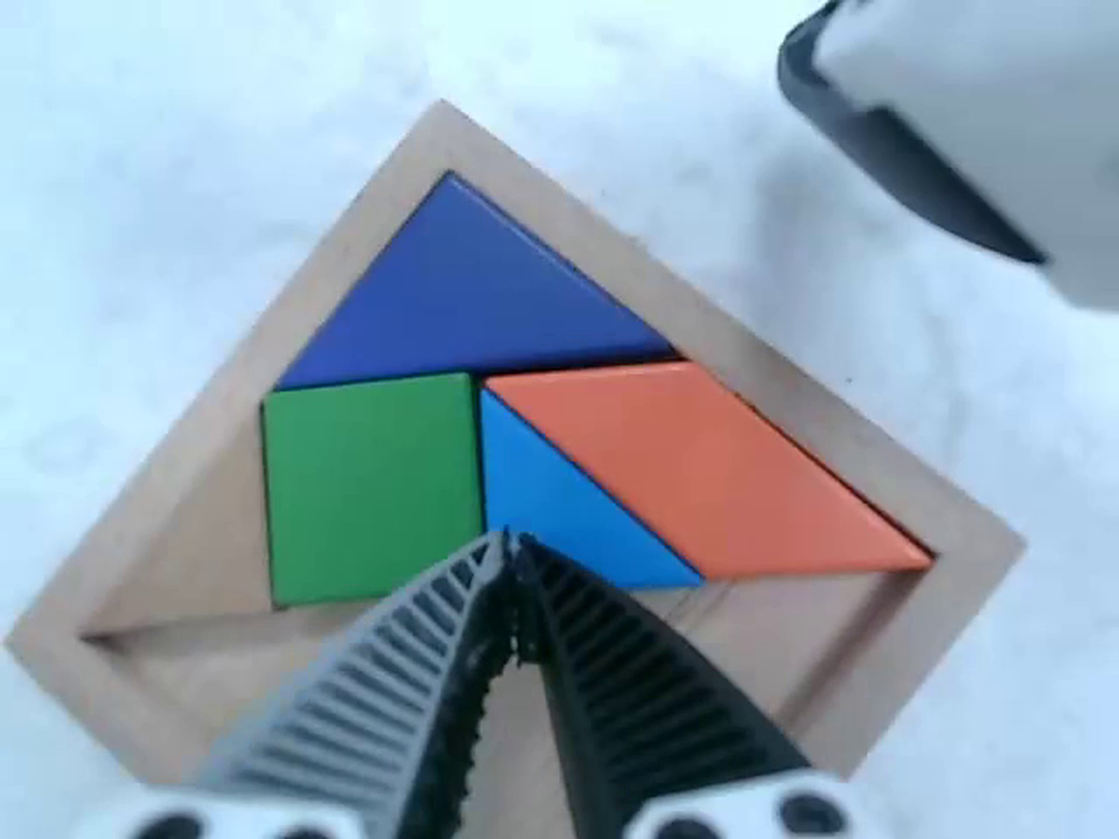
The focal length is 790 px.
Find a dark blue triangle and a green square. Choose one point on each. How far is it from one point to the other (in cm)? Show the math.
Dark blue triangle: at (464, 282), depth: about 13.0 cm
Green square: at (371, 492), depth: about 12.7 cm
Offset in the image plane: about 3.7 cm
Depth offset = 13.0 - 12.7 = 0.3 cm
Straight-line distance = sqrt(offset in the image plane^2 + depth offset^2) = sqrt(3.7^2 + 0.3^2) = 3.7 cm
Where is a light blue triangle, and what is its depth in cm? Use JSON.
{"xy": [560, 507], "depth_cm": 12.4}
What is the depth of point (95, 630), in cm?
13.3
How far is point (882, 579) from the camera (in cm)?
12.5
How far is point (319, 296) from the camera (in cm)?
13.3
